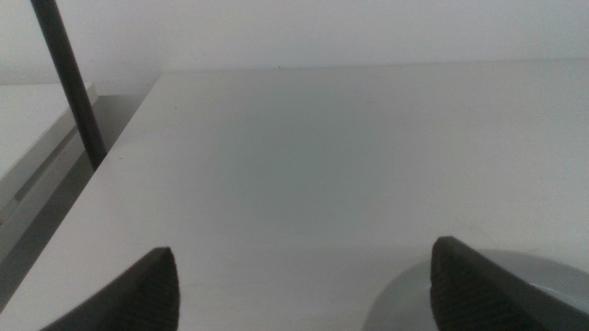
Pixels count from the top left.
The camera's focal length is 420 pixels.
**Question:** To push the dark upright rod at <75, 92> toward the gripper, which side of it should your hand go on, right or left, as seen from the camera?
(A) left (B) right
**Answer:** A

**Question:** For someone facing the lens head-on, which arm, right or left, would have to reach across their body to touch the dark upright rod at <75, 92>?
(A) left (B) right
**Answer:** A

